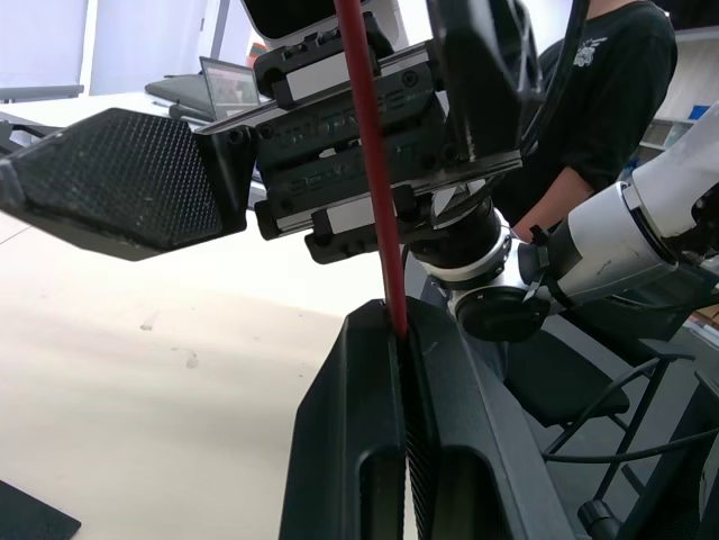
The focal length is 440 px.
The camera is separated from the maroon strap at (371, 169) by seventy-one millimetres.
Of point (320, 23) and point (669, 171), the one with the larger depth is point (669, 171).
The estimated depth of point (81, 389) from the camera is two hundred seventy-one millimetres.
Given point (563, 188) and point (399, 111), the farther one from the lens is point (563, 188).
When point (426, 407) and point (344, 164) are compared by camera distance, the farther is point (344, 164).
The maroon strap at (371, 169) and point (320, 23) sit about eighty millimetres from each other.
